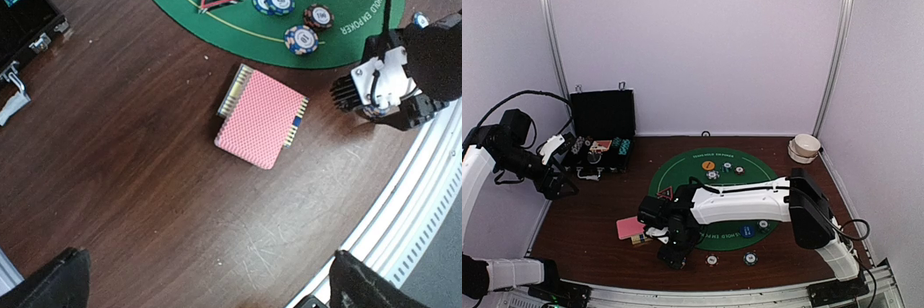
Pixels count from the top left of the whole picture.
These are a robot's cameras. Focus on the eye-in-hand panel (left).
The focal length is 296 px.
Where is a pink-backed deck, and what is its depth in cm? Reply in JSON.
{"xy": [260, 118], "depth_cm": 31.2}
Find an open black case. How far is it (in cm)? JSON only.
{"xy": [7, 39], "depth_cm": 33.9}
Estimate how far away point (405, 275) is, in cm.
30.9
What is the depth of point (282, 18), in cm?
37.8
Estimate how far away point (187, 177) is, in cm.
33.0
